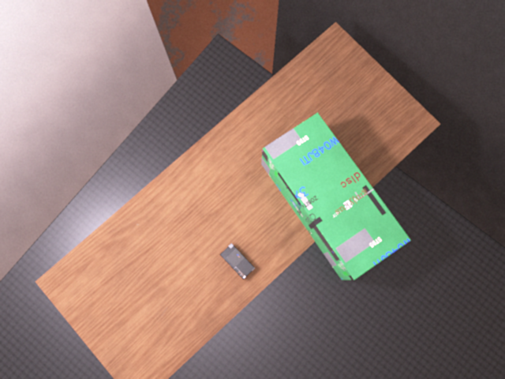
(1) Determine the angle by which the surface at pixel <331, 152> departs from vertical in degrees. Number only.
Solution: 90
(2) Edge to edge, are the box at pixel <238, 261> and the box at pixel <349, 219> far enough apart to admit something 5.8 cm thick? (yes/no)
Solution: yes
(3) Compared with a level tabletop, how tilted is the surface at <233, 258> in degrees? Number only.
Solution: 0
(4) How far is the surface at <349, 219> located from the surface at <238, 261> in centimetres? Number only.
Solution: 19.6
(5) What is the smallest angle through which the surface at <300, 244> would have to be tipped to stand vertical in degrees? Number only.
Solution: 90
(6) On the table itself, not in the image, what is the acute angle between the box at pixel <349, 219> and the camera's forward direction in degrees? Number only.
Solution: 34
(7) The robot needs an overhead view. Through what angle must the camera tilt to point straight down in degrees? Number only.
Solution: 11
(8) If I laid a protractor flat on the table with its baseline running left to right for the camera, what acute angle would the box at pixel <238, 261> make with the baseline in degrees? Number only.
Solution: 46
